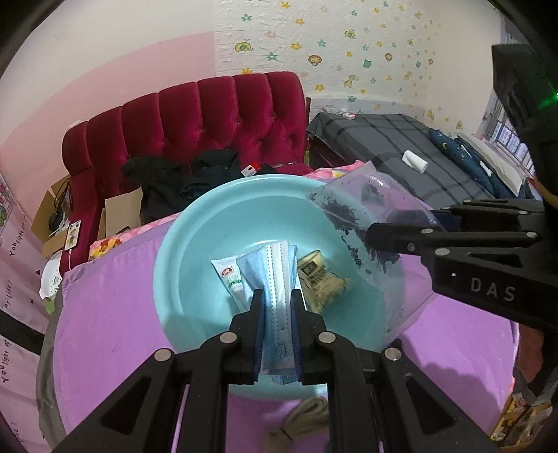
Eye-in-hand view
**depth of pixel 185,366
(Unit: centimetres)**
6.3 centimetres

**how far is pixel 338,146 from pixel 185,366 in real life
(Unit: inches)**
48.1 inches

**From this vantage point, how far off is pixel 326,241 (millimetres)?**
307 millimetres

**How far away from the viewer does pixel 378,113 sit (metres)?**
1.318 metres

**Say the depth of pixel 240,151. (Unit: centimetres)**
96.8 centimetres

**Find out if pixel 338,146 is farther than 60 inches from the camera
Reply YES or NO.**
NO

